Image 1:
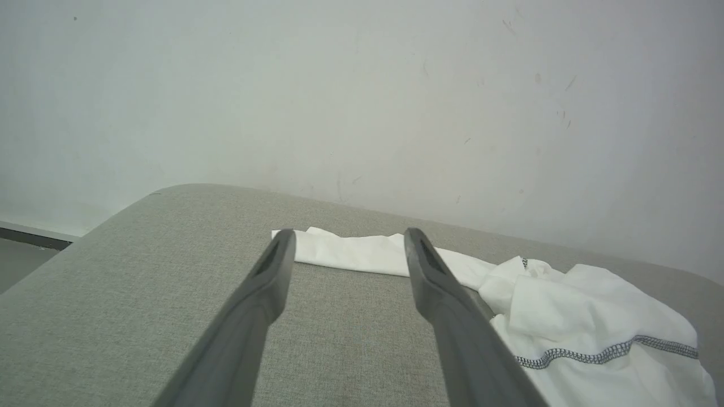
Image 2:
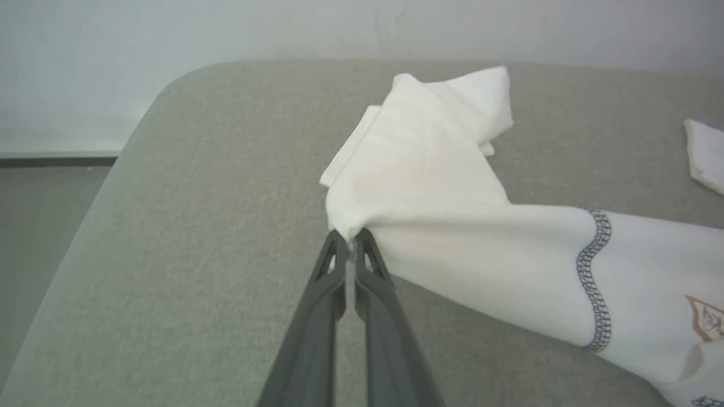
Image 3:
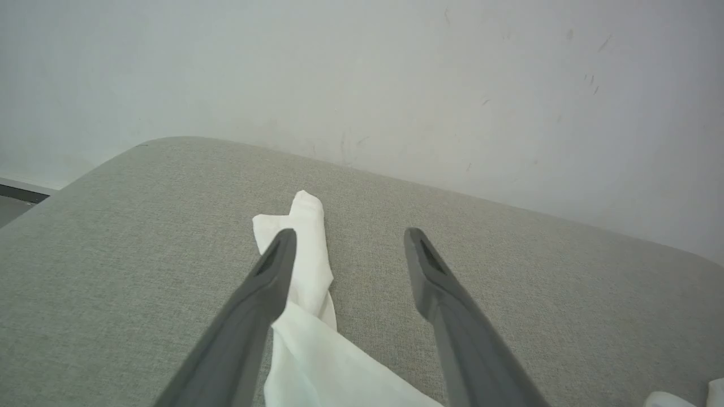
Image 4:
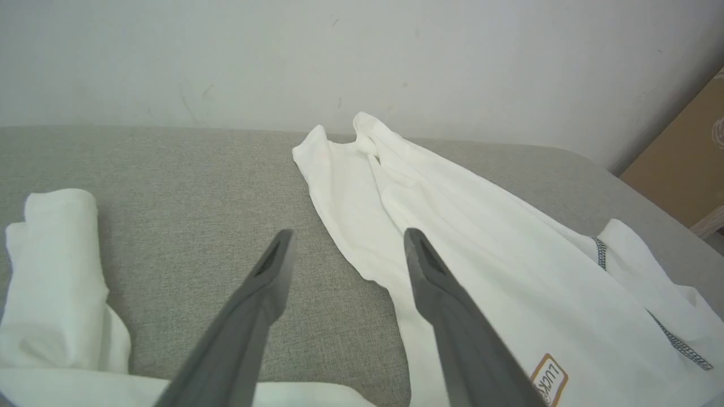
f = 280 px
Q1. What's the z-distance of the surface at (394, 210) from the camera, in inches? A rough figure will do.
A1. 11 in

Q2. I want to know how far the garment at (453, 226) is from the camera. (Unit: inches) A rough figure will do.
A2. 11 in

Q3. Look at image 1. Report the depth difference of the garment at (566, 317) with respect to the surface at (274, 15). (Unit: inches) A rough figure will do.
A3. -10 in

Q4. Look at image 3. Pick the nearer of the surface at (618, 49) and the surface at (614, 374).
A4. the surface at (614, 374)

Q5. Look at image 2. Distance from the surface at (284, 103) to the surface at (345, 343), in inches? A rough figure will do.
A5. 10 in

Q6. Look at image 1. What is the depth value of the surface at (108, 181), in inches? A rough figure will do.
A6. 25 in

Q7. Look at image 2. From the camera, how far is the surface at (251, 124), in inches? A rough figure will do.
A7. 11 in

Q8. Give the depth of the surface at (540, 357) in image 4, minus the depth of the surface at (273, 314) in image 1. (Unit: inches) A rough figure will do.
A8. 4 in

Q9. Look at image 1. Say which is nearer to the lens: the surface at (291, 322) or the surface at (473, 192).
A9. the surface at (291, 322)

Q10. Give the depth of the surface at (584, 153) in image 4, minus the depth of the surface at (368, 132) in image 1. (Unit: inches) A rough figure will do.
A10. 12 in

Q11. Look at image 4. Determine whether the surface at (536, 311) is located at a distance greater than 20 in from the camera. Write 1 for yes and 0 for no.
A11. 0

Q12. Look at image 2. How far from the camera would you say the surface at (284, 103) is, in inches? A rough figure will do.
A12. 12 in

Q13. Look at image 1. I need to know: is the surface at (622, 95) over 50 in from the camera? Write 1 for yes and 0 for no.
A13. 0

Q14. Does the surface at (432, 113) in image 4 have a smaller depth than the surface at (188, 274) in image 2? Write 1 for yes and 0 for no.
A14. 0

